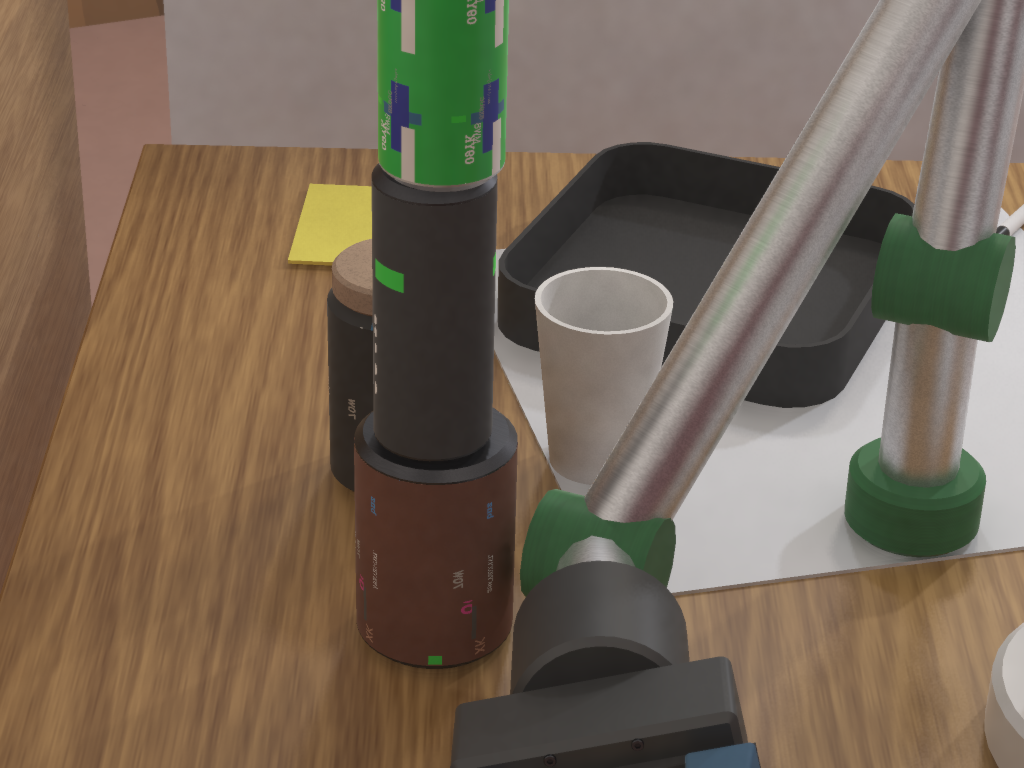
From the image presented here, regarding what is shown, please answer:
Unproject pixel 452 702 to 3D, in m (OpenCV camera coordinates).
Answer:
(-0.027, 0.145, 1.063)

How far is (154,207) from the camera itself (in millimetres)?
1480

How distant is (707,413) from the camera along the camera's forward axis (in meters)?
1.048

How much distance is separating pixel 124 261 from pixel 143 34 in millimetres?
2083

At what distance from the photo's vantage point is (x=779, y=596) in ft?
3.737

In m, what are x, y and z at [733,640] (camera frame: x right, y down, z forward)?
(0.105, 0.122, 1.108)

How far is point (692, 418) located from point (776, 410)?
24.5cm

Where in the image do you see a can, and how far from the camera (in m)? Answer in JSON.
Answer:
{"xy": [435, 550], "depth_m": 1.044}

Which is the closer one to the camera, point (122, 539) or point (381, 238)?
point (381, 238)

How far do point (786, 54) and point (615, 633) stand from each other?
889mm

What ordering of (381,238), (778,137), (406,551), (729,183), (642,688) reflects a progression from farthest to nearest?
(778,137), (729,183), (406,551), (381,238), (642,688)

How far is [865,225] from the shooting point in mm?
1449

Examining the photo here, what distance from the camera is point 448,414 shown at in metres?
1.015

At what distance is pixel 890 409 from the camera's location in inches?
45.26

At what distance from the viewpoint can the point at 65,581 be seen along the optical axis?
1136 millimetres

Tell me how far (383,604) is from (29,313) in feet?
1.452

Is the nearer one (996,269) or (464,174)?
(464,174)

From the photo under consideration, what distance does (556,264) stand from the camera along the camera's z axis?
1.416 m
